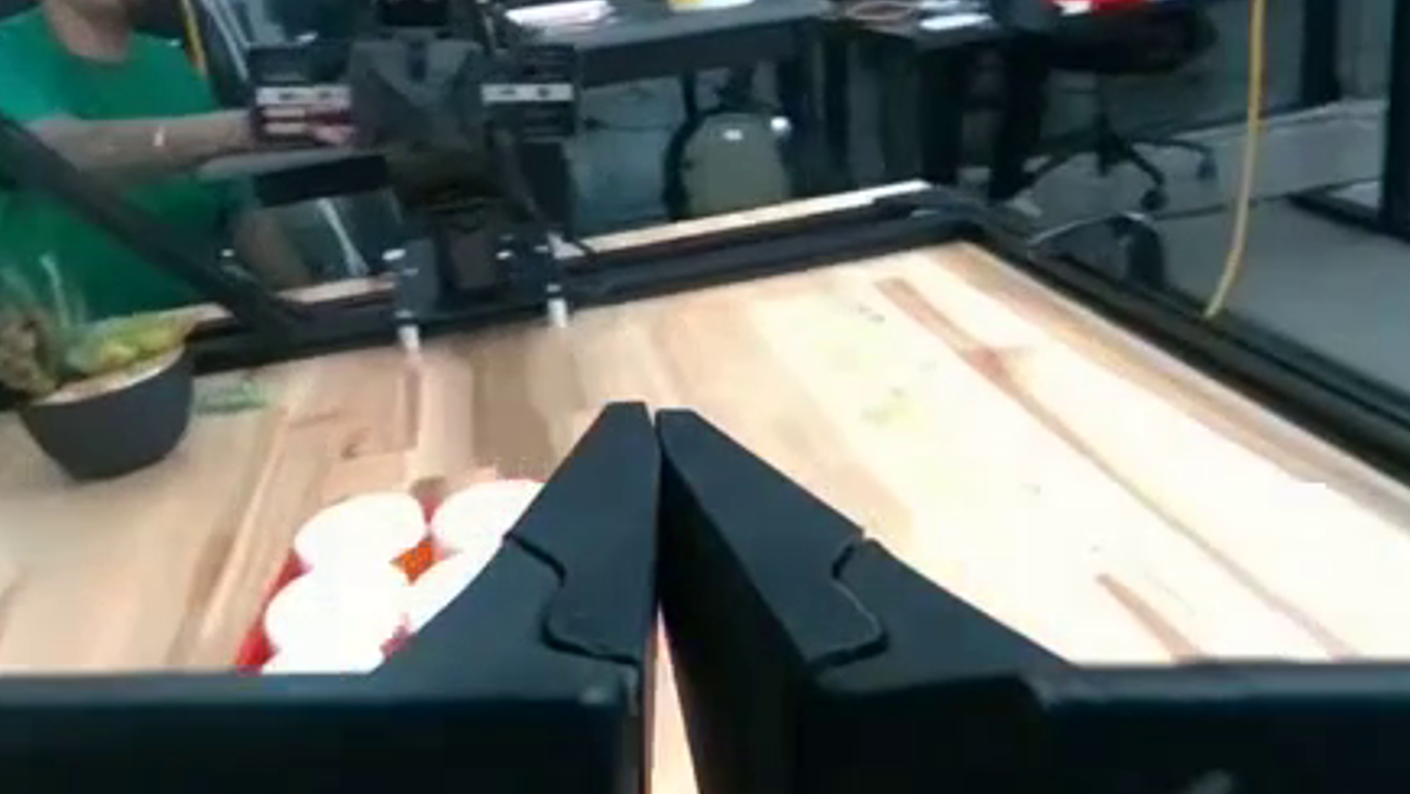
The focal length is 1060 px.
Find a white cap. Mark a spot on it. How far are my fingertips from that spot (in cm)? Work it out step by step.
Where the fingertips would meet: pixel (670, 443), depth ≈ 10.9 cm
White cap: pixel (335, 604), depth ≈ 33.2 cm
Ahead = object depth − fingertip depth = 33.2 − 10.9 = 22.3 cm
Right of the fingertips ≈ -8.4 cm
Down from the fingertips ≈ 8.9 cm
Total distance = √(ahead² + right² + down²) = √(22.3² + (-8.4)² + 8.9²) = 25.4 cm
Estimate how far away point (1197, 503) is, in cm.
42.8
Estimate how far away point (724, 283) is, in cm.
77.4
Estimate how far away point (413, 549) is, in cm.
36.1
